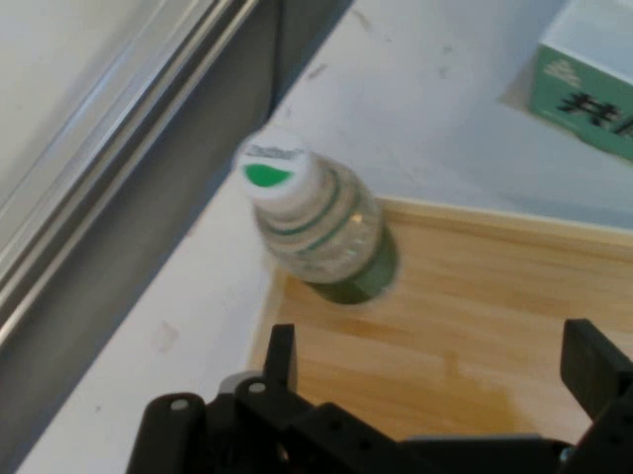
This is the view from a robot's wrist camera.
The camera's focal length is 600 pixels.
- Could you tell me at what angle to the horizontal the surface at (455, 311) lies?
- ~3°
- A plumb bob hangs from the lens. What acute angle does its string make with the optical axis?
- ~26°
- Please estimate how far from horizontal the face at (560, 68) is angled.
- ~88°
